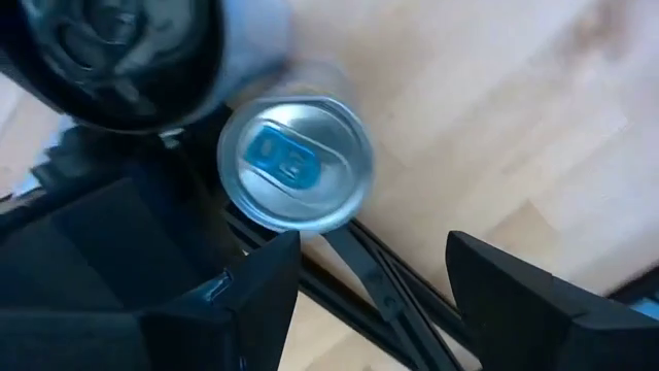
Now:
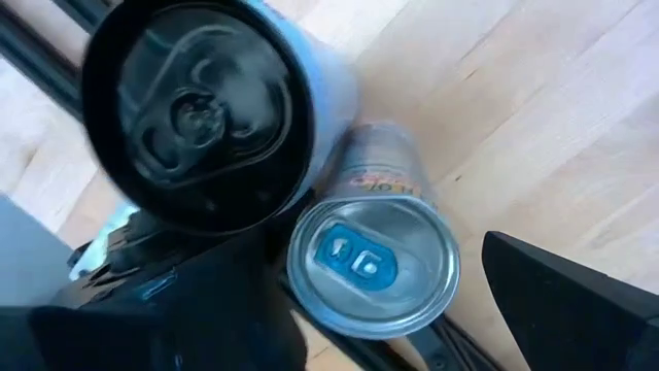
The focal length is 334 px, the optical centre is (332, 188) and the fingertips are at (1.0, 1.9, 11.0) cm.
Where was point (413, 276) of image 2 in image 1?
[335, 176]
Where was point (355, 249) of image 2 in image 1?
[282, 150]
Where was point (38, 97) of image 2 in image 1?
out of view
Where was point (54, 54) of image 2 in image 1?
out of view
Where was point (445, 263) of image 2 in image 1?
[362, 162]
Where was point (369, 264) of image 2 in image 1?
[294, 164]
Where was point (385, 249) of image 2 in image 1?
[309, 150]
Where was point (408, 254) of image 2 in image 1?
[329, 154]
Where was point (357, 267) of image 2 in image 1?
[285, 167]
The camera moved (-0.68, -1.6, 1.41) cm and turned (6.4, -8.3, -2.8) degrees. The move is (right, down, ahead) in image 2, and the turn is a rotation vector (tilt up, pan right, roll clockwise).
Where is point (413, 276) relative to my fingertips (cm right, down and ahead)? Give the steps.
In image 1: (335, 176)
Lens distortion: small
Without the rotation = (335, 176) rotated by (-6.4, 8.3, 2.8) degrees = (384, 215)
Parallax in y = 215 − 276 = -61 px
Pixels from centre = 215 − 188 = 27 px
Depth = (focal length × move down − pixels from centre × move ahead) / parallax = (334 × (-1.6) − 27 × 1.41) / (-61) = (-534.4 − 38.07) / (-61) = -572.47 / (-61) = 9.4 cm
Right of the camera = (x − centre x) × depth / focal length = (413 − 332) × 9.4 / 334 = 2.3 cm
Down from the camera = (y − centre y) × depth / focal length = (276 − 188) × 9.4 / 334 = 2.5 cm
From the fingertips = (right, down, depth) − fingertips = (2.3, 2.5, 9.4) − (1.0, 1.9, 11.0) = (1.3, 0.6, -1.6) cm
Between the fingers? yes
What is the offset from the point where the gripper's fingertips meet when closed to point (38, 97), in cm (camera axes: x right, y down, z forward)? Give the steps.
In image 1: out of view, so can't triangulate
Depth ≈ 23.6 cm
Right of the camera ≈ -21.1 cm
Down from the camera ≈ -6.5 cm
From the fingertips = (right, down, depth) − fingertips = (-21.1, -6.5, 23.6) − (1.0, 1.9, 11.0) = (-22.1, -8.4, 12.6) cm
Between the fingers? no
